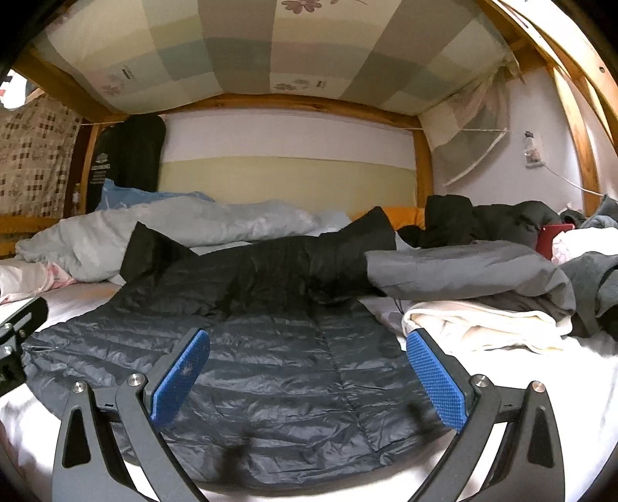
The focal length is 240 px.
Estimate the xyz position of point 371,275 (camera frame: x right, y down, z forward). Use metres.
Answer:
(0.085, 0.019, 0.313)

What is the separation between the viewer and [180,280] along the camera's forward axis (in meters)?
0.462

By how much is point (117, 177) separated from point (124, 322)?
1.091 metres

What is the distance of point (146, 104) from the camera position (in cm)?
78.8

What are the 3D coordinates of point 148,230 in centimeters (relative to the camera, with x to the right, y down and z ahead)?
(-43.3, -8.1, 53.7)

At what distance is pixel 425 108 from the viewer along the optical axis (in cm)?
99.8

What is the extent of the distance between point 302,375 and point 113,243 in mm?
751

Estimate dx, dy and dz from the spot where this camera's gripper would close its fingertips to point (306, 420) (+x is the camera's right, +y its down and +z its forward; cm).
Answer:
(-0.2, 7.8, 1.4)

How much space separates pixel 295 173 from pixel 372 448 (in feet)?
3.880

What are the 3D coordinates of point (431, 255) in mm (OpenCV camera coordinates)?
(182, -8, 320)

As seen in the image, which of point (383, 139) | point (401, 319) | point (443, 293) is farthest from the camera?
point (383, 139)

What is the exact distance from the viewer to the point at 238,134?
1.072 m

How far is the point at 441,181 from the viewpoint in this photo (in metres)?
1.120

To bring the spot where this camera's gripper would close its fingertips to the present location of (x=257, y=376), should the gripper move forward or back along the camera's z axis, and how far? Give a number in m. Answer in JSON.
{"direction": "forward", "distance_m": 0.078}

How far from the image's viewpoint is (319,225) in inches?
34.48

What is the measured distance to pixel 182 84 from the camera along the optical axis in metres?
0.722

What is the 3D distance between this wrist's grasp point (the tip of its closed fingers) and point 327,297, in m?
0.375

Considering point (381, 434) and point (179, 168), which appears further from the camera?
point (179, 168)

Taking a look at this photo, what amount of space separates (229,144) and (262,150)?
0.587 feet

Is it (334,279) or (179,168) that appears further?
(179,168)

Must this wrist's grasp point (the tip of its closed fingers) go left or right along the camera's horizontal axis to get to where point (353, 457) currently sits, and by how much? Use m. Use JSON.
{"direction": "right", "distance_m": 0.026}

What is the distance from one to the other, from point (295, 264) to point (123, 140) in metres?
1.219

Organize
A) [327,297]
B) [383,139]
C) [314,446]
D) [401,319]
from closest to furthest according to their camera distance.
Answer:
1. [314,446]
2. [401,319]
3. [327,297]
4. [383,139]

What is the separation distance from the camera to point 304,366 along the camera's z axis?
0.772ft

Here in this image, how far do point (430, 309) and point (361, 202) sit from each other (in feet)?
3.327

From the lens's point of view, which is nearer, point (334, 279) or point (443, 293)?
point (443, 293)

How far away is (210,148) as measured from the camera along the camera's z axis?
1.054 metres
